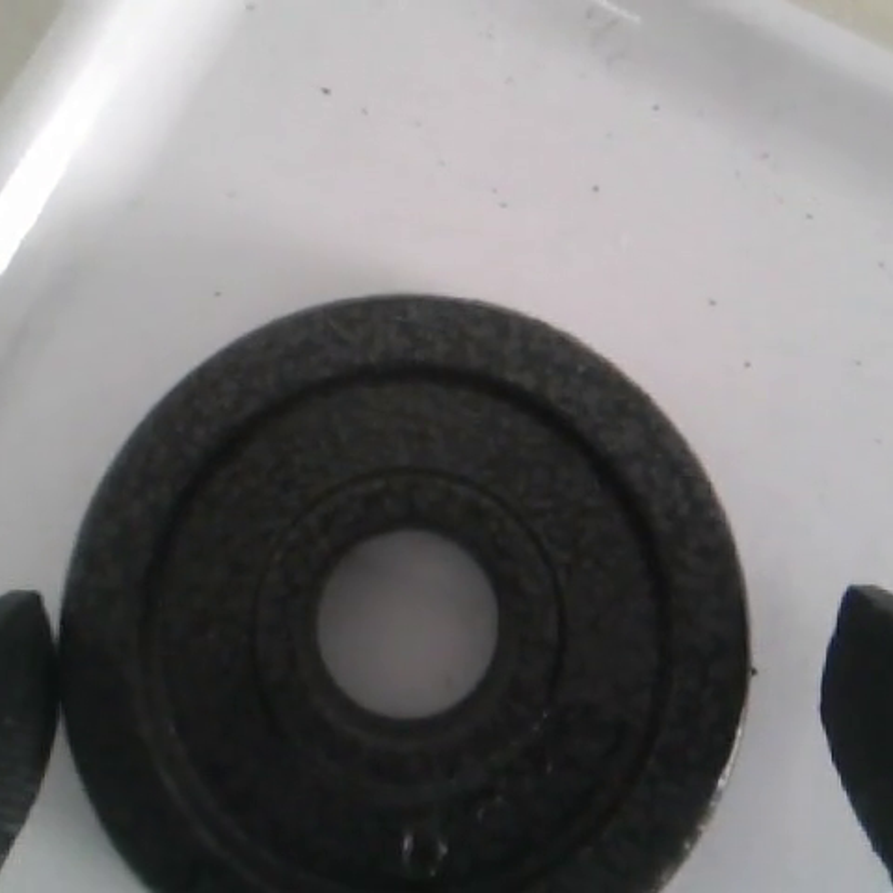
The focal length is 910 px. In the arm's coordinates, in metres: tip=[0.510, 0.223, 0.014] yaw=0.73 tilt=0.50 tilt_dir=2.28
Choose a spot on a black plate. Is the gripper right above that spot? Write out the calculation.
Black plate: at (419, 746)
Going straight down, the gripper lands at: (444, 642)
Gap right in the image: about -0.004 m
Gap up in the image: about -0.010 m
Image right, in the arm's axes = (cos(yaw), sin(yaw)) = (cos(0.73), sin(0.73)) = (0.745, 0.667)
Image up, in the arm's axes = (-sin(yaw), cos(yaw)) = (-0.667, 0.745)
Move = gap right * image right + gap up * image up = -0.004 * (0.745, 0.667) + (-0.010) * (-0.667, 0.745) = (0.004, -0.010) m
Goal = tip + move = (0.510, 0.223) + (0.004, -0.010) = (0.514, 0.213) m
Distance to move = sqrt(0.004^2 + (-0.010)^2) = 0.011 m
Lined up (within 0.02 m)? 0.011 < 0.02, so yes
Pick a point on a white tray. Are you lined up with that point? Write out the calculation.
White tray: at (419, 168)
Going straight down, the gripper lands at: (444, 642)
Gap right in the image: about -0.006 m
Gap up in the image: about 0.075 m
Image right, in the arm's axes = (cos(yaw), sin(yaw)) = (cos(0.73), sin(0.73)) = (0.745, 0.667)
Image up, in the arm's axes = (-sin(yaw), cos(yaw)) = (-0.667, 0.745)
Move = gap right * image right + gap up * image up = -0.006 * (0.745, 0.667) + 0.075 * (-0.667, 0.745) = (-0.054, 0.052) m
Goal = tip + move = (0.510, 0.223) + (-0.054, 0.052) = (0.456, 0.275) m
Distance to move = sqrt((-0.054)^2 + 0.052^2) = 0.075 m
Lined up (within 0.02 m)? 0.075 >= 0.02, so no
